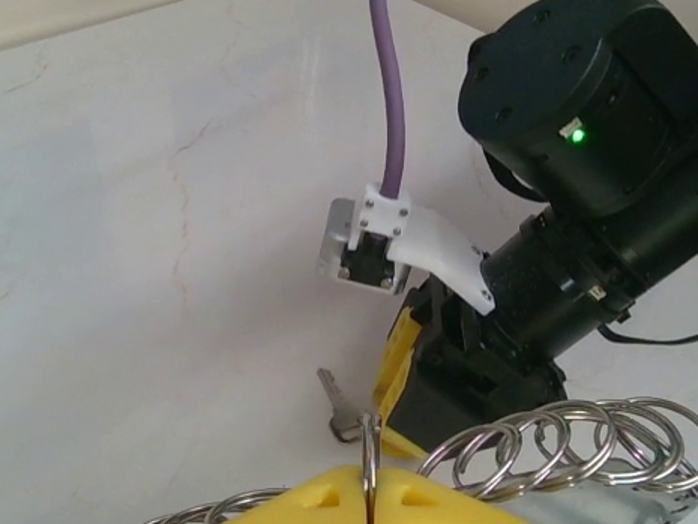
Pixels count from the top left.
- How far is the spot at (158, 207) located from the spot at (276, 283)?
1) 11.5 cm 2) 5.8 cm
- 1
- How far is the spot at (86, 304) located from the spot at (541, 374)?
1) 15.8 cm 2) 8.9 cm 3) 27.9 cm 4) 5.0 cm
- 3
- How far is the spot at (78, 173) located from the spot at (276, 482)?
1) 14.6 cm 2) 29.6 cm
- 2
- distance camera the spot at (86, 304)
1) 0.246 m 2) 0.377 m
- 2
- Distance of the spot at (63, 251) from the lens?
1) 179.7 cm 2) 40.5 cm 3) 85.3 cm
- 2
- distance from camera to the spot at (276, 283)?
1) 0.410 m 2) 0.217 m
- 1
